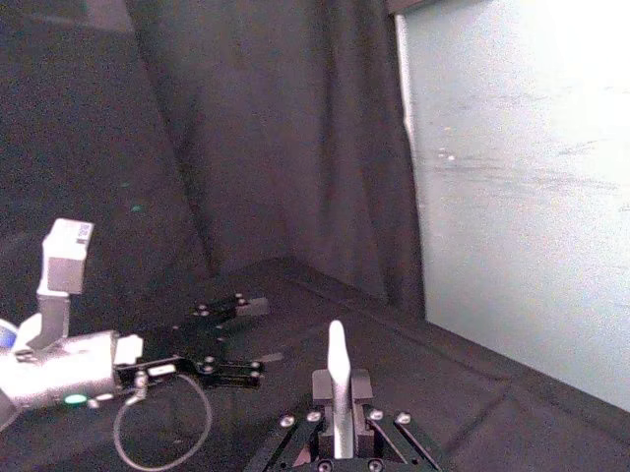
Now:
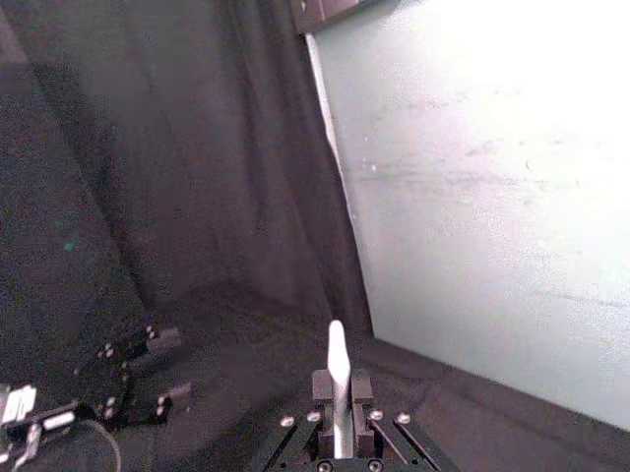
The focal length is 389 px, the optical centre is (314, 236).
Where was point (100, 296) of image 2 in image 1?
[174, 259]
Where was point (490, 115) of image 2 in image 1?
[594, 113]
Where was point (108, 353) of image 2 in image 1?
[204, 313]
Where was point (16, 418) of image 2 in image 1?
[126, 362]
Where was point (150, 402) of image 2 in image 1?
[244, 365]
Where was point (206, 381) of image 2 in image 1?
[277, 351]
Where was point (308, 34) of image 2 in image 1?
[398, 15]
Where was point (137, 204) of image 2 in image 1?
[214, 174]
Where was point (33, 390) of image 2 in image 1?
[140, 339]
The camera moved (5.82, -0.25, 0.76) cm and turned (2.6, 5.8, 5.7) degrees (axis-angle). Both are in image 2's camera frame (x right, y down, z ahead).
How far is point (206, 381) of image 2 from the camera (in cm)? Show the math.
In image 1: (277, 351)
Lens distortion: small
Without the rotation = (277, 351) rotated by (-2.6, -5.8, -5.7) degrees = (249, 377)
Disparity in x = 249 − 206 = 43 px
Pixels from centre = 249 − 314 = -65 px
Depth = (focal length × move right − pixels from centre × move ahead) ÷ disparity = (389 × 5.82 − (-65) × 0.76) ÷ 43 = (2263.98 − (-49.4)) ÷ 43 = 2313.38 ÷ 43 = 53.8 cm
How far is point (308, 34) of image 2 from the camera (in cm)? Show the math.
In image 1: (398, 15)
Lens distortion: small
Without the rotation = (398, 15) rotated by (-2.6, -5.8, -5.7) degrees = (336, 36)
Disparity in x = 336 − 308 = 28 px
Pixels from centre = 336 − 314 = 22 px
Depth = (focal length × move right − pixels from centre × move ahead) ÷ disparity = (389 × 5.82 − 22 × 0.76) ÷ 28 = (2263.98 − 16.72) ÷ 28 = 2247.26 ÷ 28 = 80.3 cm
